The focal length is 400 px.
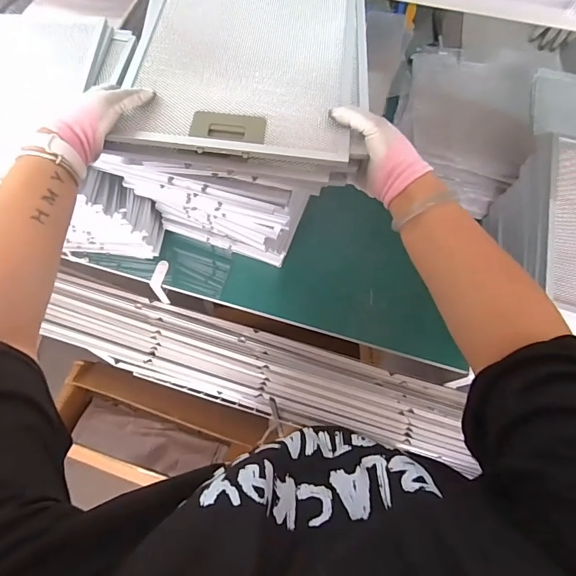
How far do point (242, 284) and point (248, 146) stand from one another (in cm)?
49.5

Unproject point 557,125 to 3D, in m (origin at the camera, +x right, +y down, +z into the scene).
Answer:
(0.696, -0.425, 1.052)

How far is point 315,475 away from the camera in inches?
13.54

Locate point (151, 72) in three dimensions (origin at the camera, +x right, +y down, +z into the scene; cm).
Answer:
(-17.4, -27.2, 47.0)

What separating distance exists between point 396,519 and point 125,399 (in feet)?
3.282

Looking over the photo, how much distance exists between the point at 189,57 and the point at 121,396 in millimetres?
937

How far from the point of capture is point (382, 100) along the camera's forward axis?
0.904 meters

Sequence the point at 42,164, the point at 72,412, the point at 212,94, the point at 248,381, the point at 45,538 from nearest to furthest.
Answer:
the point at 45,538 → the point at 42,164 → the point at 212,94 → the point at 248,381 → the point at 72,412

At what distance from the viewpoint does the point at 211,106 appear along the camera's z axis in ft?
1.517

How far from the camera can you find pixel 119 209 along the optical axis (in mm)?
682

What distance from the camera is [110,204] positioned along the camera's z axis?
0.644 meters

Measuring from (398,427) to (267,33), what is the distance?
32.46 inches

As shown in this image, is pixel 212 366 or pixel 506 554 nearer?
pixel 506 554

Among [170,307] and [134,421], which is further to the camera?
[134,421]

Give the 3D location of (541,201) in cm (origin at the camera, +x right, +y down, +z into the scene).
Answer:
(42.3, -14.8, 69.1)

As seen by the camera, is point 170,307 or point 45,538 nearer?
point 45,538

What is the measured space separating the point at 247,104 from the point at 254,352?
630 mm

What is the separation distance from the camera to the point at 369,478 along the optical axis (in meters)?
0.325

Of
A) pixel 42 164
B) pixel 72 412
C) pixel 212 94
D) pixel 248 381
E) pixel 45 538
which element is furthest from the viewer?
pixel 72 412

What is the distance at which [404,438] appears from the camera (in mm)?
930

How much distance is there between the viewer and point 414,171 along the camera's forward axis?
0.433 meters

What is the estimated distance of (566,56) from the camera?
1.132 metres

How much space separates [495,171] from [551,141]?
6.69 inches
